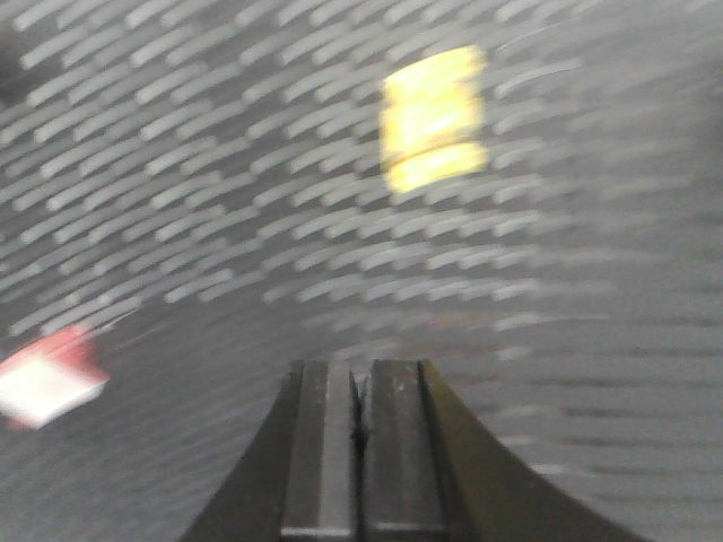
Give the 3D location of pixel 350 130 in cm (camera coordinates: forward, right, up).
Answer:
(25.5, -0.4, 5.6)

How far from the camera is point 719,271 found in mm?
259

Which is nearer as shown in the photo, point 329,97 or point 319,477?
point 319,477

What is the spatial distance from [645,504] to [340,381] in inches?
10.52

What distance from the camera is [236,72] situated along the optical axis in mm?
252

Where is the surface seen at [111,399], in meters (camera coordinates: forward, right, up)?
(0.300, -0.133, -0.078)

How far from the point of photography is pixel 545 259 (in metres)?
0.26

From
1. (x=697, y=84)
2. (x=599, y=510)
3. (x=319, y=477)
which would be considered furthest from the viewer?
(x=599, y=510)

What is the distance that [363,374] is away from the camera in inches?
11.13

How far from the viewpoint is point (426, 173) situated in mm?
256

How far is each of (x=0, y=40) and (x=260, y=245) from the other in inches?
5.87

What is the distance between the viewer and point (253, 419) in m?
0.30

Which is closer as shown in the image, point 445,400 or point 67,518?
point 445,400

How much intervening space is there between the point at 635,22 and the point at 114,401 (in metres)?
0.31

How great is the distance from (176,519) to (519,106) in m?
0.29

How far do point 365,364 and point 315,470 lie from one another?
208 mm

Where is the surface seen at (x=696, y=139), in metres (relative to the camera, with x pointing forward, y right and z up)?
(0.246, 0.147, 0.049)

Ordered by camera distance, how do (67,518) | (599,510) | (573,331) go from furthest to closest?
1. (67,518)
2. (599,510)
3. (573,331)

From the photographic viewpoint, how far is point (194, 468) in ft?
1.01

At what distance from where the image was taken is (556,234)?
0.26 meters

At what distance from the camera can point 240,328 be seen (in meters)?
0.28

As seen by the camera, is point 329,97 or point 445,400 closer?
point 445,400

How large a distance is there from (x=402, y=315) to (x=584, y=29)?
15.1cm
